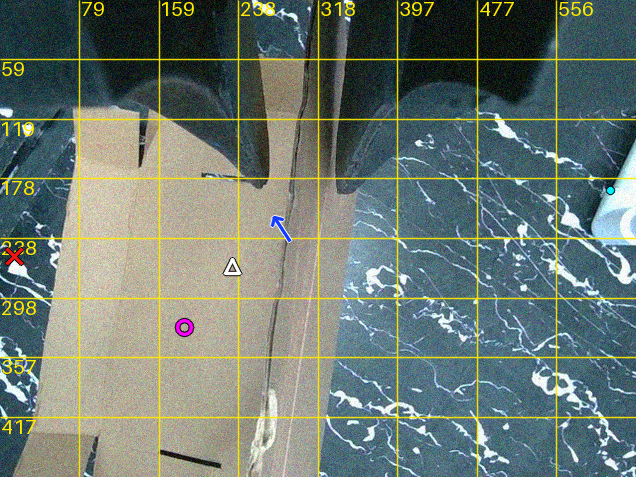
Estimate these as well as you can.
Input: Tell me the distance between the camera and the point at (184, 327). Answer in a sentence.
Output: From the viewpoint of this photo, the point at (184, 327) is 406 mm away.
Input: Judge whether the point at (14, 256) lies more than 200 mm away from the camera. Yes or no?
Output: yes
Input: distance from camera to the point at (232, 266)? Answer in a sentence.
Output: The scene depth at the point at (232, 266) is 407 mm.
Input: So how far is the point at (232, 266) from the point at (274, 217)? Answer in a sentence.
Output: distance from the point at (232, 266) to the point at (274, 217) is roughly 62 mm
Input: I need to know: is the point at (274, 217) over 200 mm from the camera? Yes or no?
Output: yes
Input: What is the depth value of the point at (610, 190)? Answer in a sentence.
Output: The z-distance from the camera to the point at (610, 190) is 411 mm.
